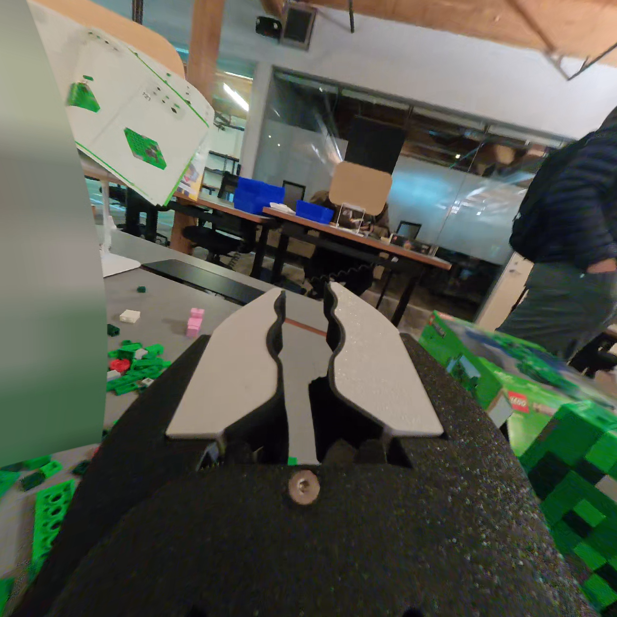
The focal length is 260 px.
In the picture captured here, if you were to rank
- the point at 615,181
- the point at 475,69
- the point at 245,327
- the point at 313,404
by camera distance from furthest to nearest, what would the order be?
the point at 475,69 → the point at 615,181 → the point at 313,404 → the point at 245,327

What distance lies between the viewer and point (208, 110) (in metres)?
0.464

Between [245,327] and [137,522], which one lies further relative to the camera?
[245,327]

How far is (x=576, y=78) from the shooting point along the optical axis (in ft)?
8.837

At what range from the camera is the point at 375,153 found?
4.648 ft

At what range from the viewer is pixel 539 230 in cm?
98.4

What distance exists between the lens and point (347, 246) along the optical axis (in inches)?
65.41

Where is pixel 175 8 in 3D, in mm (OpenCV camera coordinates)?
(-1684, -3803, 3282)

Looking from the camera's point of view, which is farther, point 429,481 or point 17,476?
point 17,476

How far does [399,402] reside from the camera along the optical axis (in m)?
0.070

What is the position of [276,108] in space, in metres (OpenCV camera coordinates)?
(-0.442, -2.797, 3.613)

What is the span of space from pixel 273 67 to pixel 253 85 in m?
0.335

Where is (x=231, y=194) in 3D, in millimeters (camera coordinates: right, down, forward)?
(-774, -1137, 2592)

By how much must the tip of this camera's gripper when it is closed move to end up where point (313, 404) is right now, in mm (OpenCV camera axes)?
(7, 116, 144)

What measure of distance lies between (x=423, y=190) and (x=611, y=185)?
289.5 centimetres

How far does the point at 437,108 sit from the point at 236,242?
9.568 ft

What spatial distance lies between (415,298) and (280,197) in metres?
3.084

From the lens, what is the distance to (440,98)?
3.013 metres

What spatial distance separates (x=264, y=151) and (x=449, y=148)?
8.108 feet

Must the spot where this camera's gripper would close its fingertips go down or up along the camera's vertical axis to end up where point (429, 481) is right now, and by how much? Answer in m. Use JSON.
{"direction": "down", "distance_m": 0.043}

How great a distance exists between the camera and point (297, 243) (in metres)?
4.013

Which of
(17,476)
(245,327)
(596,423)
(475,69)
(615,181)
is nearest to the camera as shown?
(245,327)

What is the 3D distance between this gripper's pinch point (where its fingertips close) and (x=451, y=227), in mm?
3971

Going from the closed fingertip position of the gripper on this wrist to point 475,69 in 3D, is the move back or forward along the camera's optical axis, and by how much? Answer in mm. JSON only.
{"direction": "forward", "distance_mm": 2718}

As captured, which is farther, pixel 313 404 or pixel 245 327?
pixel 313 404

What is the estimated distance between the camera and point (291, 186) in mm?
2637

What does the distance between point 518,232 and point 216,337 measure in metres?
1.382
